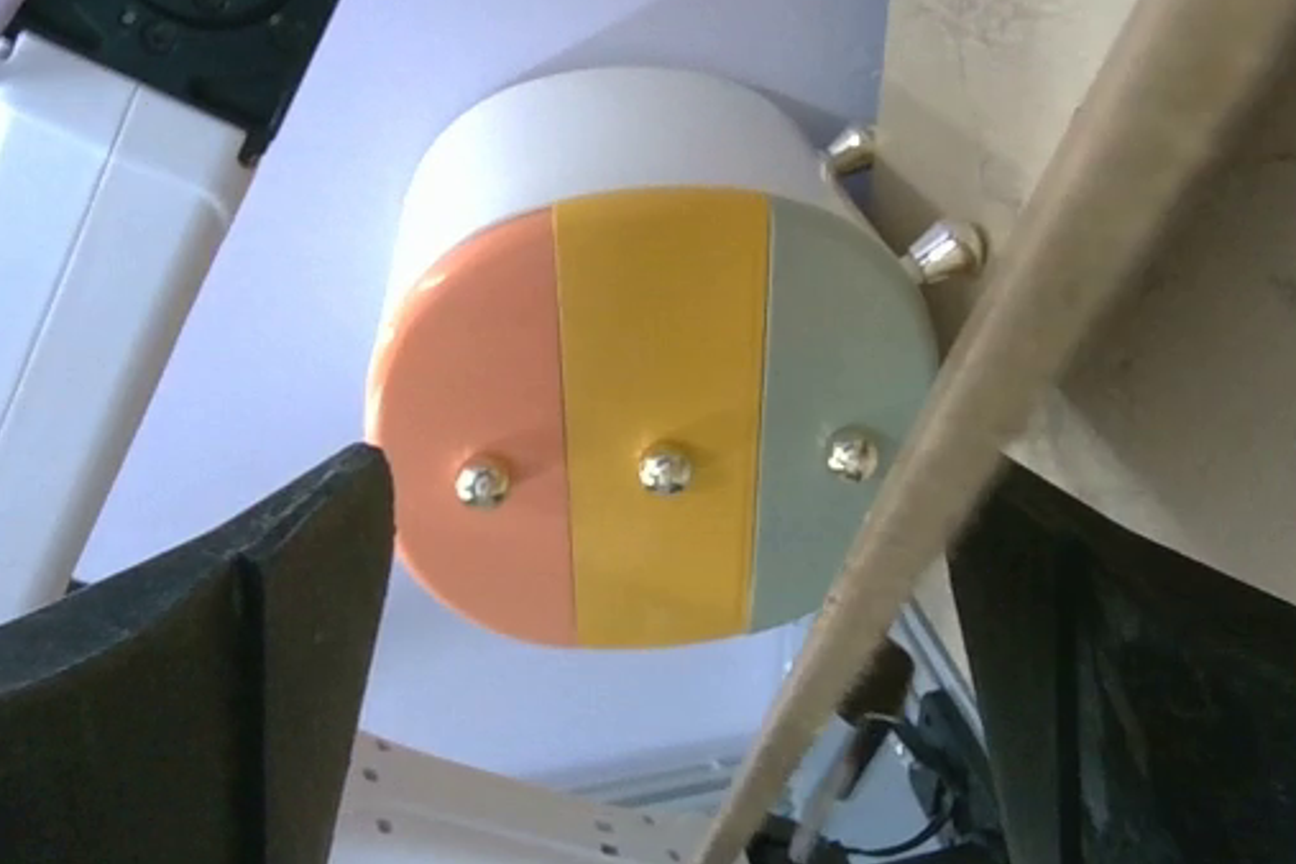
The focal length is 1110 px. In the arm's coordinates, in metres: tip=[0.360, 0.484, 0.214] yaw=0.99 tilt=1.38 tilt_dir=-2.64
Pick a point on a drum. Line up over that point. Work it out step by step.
Drum: at (650, 417)
Where the gripper would land: right of the picture
Offset right in the picture ≈ -0.260 m
Offset up in the picture ≈ -0.131 m
Picture right, in the arm's axes = (cos(yaw), sin(yaw)) = (cos(0.99), sin(0.99)) = (0.549, 0.836)
Picture up, in the arm's axes = (-sin(yaw), cos(yaw)) = (-0.836, 0.549)
Move = offset right × picture right + offset up × picture up = -0.260 × (0.549, 0.836) + (-0.131) × (-0.836, 0.549) = (-0.033, -0.289) m
Target = tip + move = (0.360, 0.484) + (-0.033, -0.289) = (0.327, 0.195) m
Length of the move = √((-0.033)² + (-0.289)²) = 0.291 m
Lined up before moving (within 0.02 m)? 0.291 ≥ 0.02, so no
